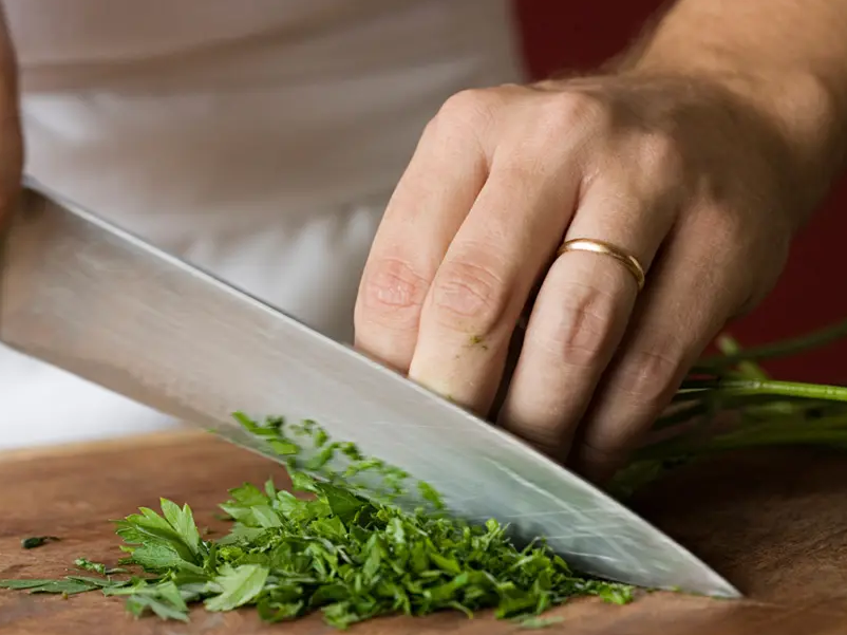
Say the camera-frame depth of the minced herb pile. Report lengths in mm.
The distance from the camera to the minced herb pile is 452 mm.
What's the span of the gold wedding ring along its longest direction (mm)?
The actual length of the gold wedding ring is close to 21 mm.
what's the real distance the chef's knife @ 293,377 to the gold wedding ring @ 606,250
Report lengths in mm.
The real-world distance between the chef's knife @ 293,377 and the gold wedding ring @ 606,250 is approximately 87 mm.
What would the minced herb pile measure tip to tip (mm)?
In real life, the minced herb pile is about 146 mm long.
